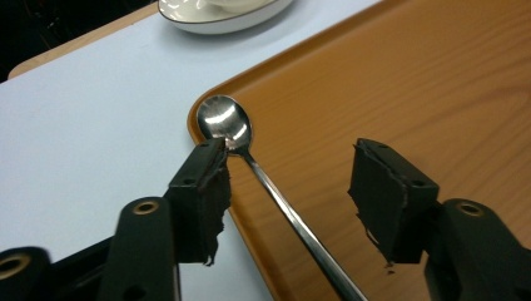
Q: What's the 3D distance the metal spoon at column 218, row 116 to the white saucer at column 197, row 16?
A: 177 millimetres
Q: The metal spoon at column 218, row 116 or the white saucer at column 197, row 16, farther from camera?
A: the white saucer
